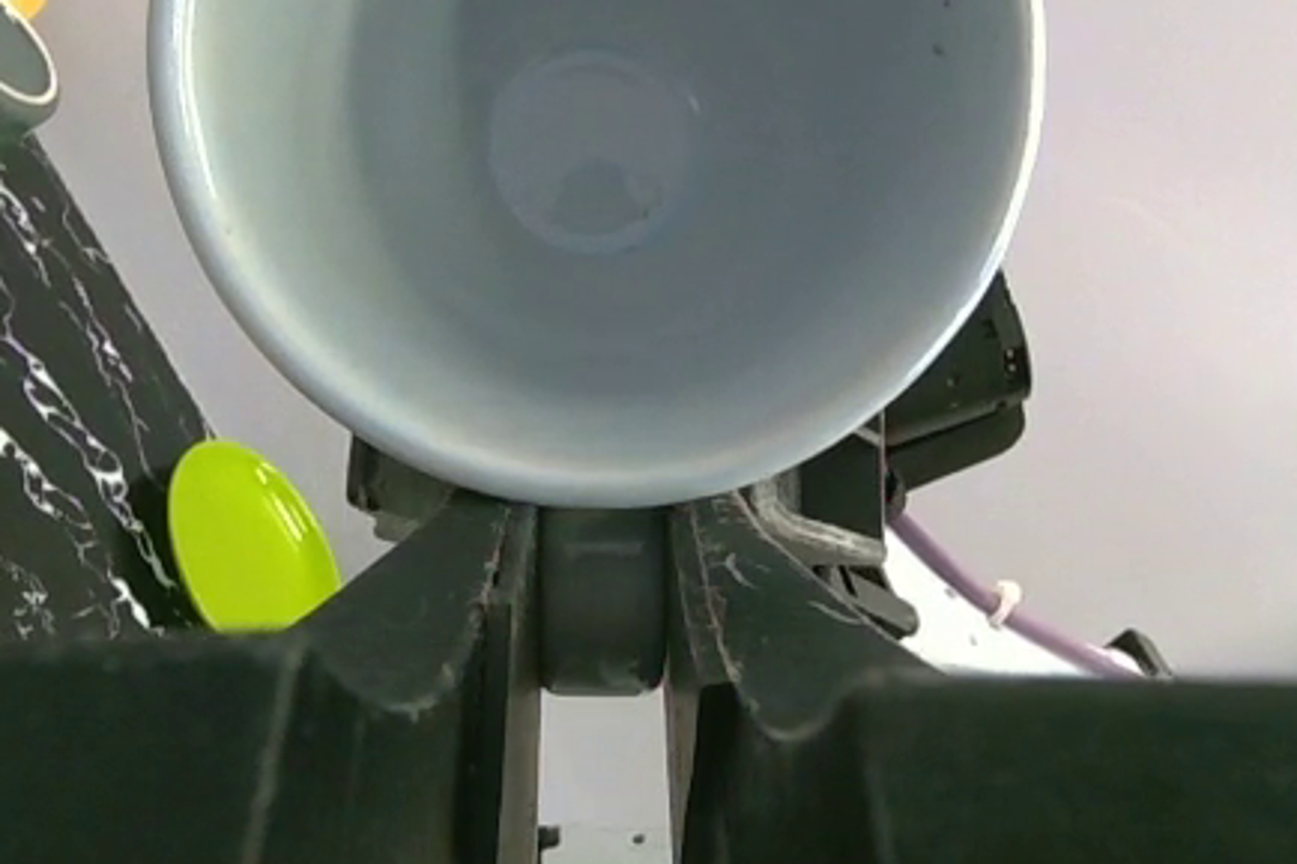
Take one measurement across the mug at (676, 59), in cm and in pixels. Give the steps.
Real size ≈ 8.8 cm
Edges: (150, 59), (1041, 59)
Size in pixels = 1041 − 150 = 891 px
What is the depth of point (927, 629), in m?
0.384
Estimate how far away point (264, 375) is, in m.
0.762
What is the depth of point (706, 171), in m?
0.153
